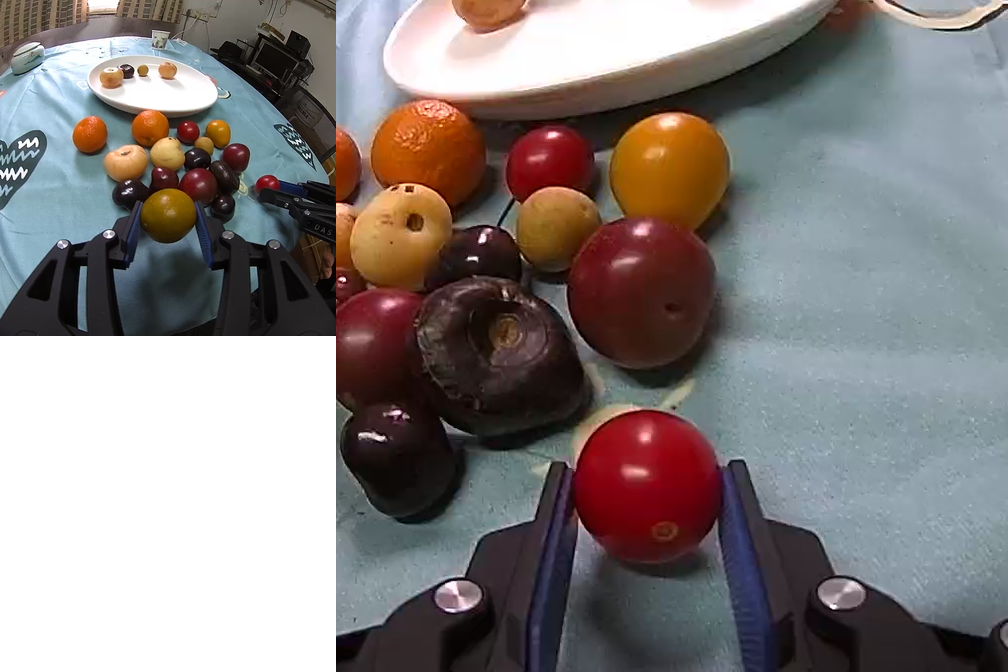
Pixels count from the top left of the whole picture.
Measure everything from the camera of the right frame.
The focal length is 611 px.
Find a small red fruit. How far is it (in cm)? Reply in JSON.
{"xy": [647, 500], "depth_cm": 10.8}
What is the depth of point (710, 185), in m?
0.180
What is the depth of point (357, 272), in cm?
19.8
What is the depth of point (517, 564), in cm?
8.8
